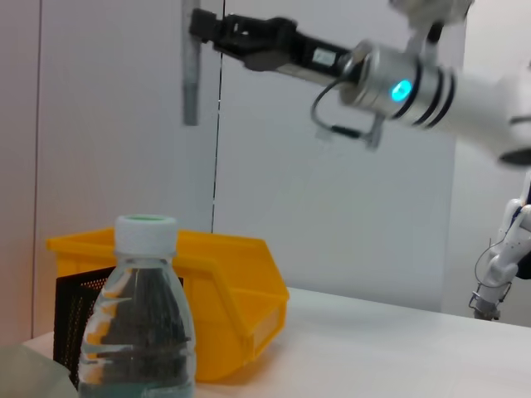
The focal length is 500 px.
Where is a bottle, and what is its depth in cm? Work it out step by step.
Position in the image: (138, 337)
Edge pixels: (94, 306), (188, 306)
Size in pixels = 188 - 94 = 94 px
Real size ≈ 4.8 cm
Distance = focal length × real size / size in pixels = 500 × 4.8 / 94 = 25.5 cm
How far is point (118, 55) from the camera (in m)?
0.669
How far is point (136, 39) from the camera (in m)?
0.701
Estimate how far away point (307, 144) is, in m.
0.878
